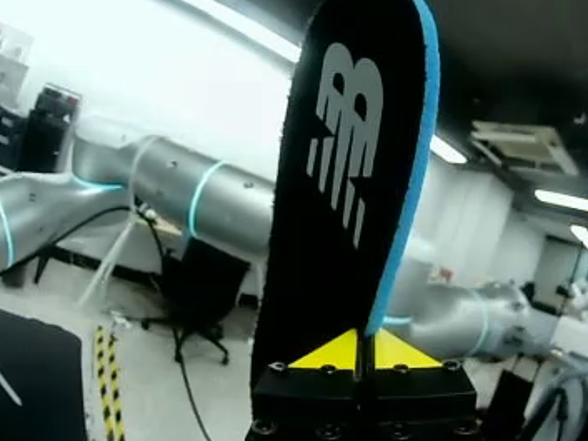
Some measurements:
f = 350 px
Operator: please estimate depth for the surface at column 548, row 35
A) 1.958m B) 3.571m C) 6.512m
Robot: A
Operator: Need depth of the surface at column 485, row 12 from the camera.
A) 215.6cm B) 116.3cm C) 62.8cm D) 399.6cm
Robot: A
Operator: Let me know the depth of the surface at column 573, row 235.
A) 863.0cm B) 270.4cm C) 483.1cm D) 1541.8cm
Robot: C
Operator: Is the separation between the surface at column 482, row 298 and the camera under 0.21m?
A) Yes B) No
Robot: B
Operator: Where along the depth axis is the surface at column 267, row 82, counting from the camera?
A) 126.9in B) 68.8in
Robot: A
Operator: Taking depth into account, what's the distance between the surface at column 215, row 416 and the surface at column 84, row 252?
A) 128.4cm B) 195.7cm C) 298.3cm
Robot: B
